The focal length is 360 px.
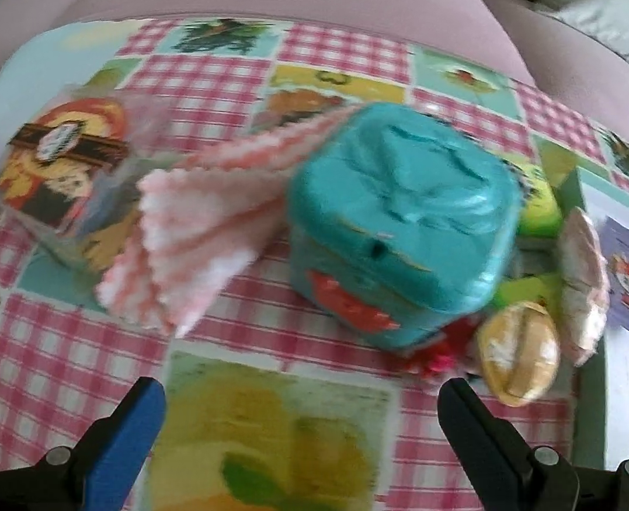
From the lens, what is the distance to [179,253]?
0.179 m

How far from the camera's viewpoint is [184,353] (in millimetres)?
168

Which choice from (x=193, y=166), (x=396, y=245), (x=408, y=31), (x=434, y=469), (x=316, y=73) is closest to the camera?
(x=396, y=245)

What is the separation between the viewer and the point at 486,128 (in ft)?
0.905

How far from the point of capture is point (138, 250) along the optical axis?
181 mm

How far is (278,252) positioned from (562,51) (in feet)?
2.100

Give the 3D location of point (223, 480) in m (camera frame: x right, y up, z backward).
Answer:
(-0.042, -0.105, -0.140)

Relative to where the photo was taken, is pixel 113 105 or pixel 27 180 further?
pixel 113 105

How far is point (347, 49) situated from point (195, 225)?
239mm

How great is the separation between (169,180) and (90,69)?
9.05 inches

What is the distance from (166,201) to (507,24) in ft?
2.368

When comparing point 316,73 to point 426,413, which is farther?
point 316,73

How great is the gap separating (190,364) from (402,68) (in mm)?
304

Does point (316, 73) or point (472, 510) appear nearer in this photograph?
point (472, 510)

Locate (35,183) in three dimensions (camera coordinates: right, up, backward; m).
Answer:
(-0.140, 0.040, -0.139)

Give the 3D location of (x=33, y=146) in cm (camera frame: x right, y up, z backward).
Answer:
(-15.5, 6.5, -14.8)

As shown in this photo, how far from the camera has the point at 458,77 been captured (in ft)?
1.005

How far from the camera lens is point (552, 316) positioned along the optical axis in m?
0.168

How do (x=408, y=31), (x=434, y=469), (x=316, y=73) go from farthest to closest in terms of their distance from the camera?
(x=408, y=31) > (x=316, y=73) > (x=434, y=469)

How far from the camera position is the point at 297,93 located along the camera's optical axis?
26.4 cm

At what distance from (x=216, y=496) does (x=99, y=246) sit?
153mm

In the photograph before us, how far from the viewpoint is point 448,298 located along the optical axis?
106 mm

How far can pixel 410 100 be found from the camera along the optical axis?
277 millimetres
